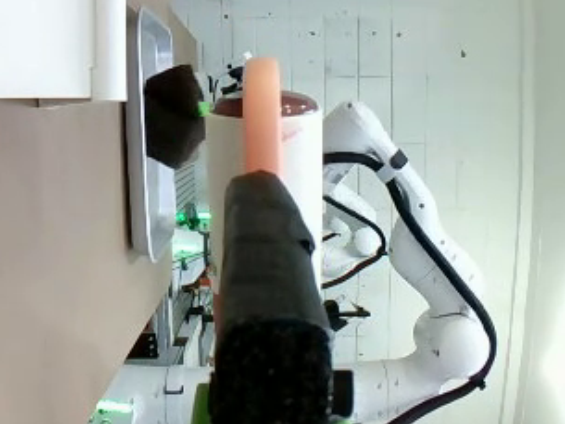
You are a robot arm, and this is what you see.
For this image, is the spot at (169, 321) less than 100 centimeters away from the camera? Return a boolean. false
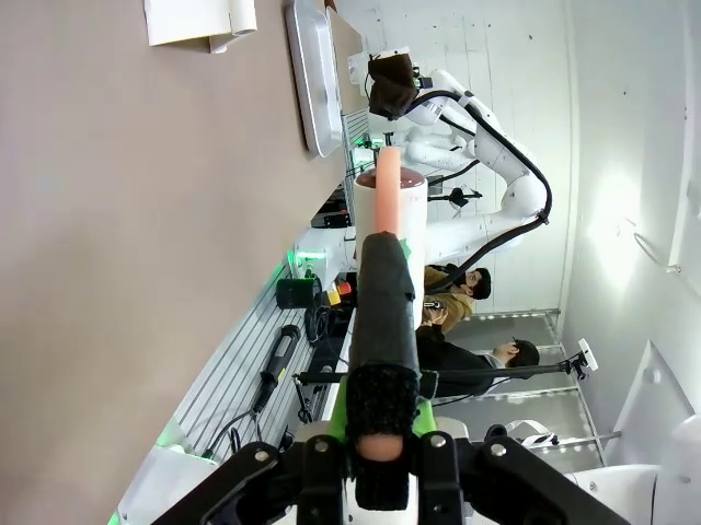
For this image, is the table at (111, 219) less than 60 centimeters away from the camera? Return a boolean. true
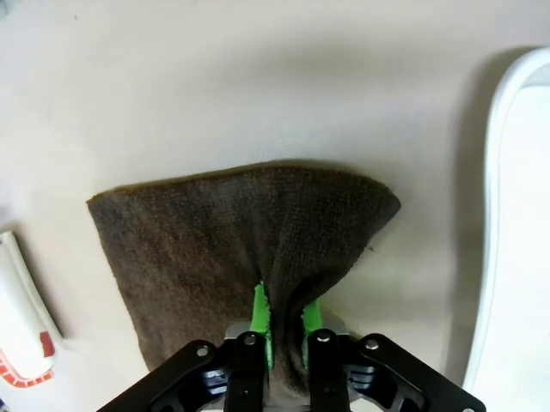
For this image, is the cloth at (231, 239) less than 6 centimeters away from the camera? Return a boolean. false
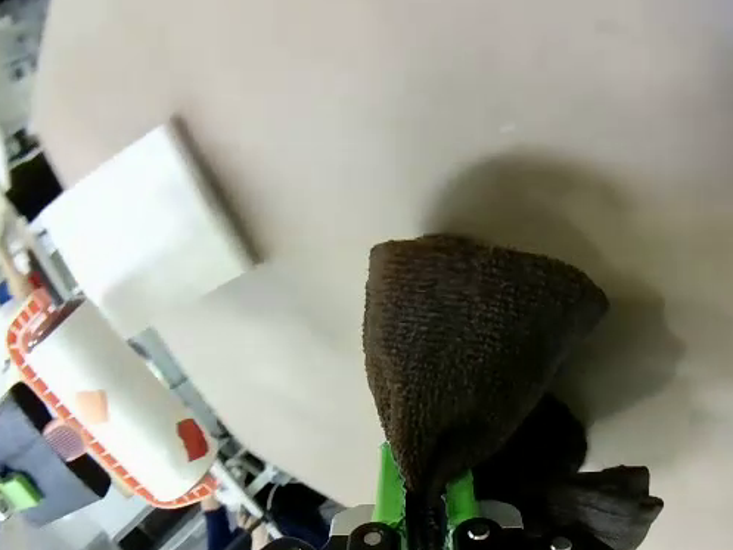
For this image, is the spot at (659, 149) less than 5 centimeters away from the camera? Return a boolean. false
